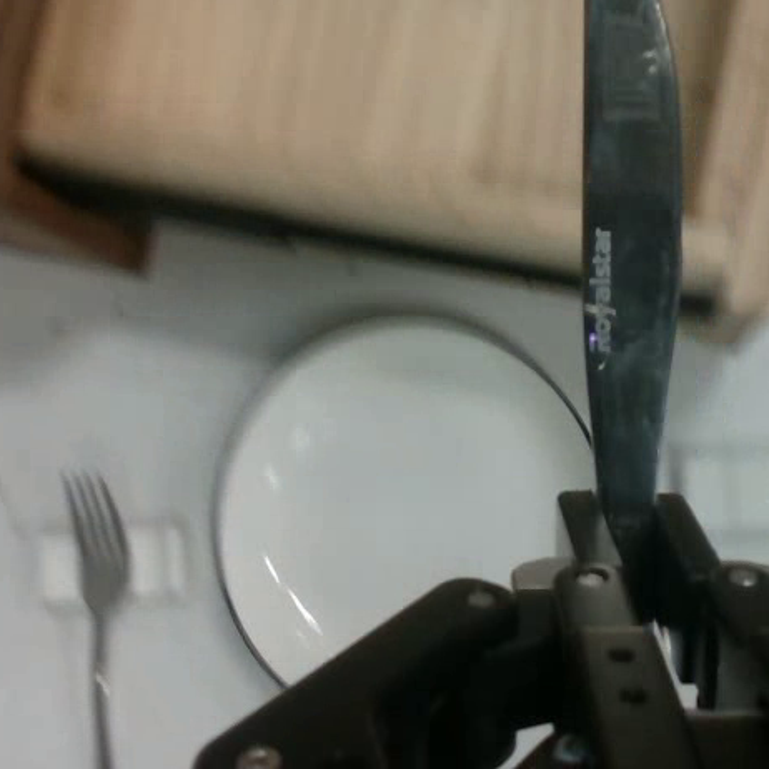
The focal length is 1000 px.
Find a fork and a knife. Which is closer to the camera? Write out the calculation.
Fork: pixel (95, 588), depth ≈ 47.8 cm
Knife: pixel (631, 285), depth ≈ 16.7 cm
Comparison: 16.7 < 47.8
Closer: knife
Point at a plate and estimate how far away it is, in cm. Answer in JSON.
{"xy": [408, 488], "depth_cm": 46.5}
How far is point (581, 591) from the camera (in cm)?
13.6
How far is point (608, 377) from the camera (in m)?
0.17
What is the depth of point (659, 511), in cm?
16.9
